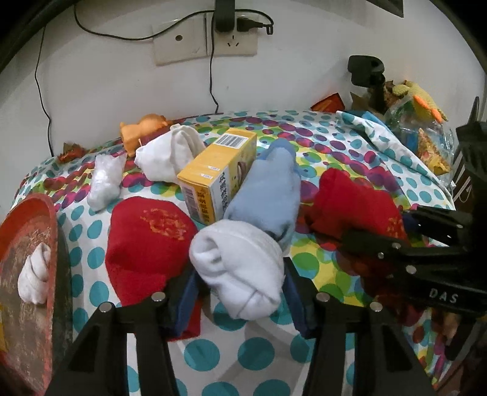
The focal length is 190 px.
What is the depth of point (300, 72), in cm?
27.7
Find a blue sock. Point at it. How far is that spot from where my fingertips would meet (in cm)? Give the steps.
Where the fingertips would meet: at (240, 259), depth: about 13.1 cm
Blue sock: at (268, 191), depth: about 12.8 cm
Ahead = object depth - fingertip depth = 12.8 - 13.1 = -0.3 cm
Right of the fingertips: about 1.9 cm
Down from the fingertips: about -4.8 cm
Distance = sqrt(ahead^2 + right^2 + down^2) = sqrt((-0.3)^2 + 1.9^2 + (-4.8)^2) = 5.2 cm
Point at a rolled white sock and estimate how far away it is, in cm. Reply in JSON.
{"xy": [239, 268], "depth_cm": 8.2}
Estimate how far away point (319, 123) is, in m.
0.304
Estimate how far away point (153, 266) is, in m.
0.093
